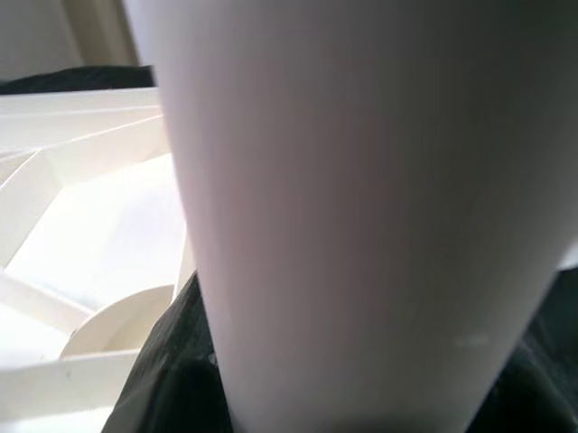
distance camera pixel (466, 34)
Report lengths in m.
0.037 m
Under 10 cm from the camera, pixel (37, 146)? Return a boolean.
false
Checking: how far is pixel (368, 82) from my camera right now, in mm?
39 mm
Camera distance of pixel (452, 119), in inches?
1.6 in
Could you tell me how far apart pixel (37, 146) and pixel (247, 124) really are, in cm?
31.6 cm
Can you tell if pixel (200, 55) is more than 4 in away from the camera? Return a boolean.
false
